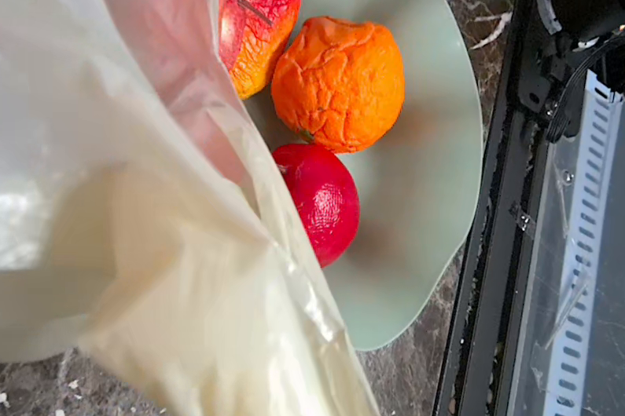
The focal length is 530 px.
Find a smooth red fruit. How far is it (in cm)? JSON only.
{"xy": [319, 182], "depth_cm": 24.8}
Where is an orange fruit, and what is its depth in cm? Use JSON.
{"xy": [340, 74], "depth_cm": 25.6}
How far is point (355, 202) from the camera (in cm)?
26.5
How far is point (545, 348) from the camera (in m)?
0.376
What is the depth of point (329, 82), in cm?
25.5
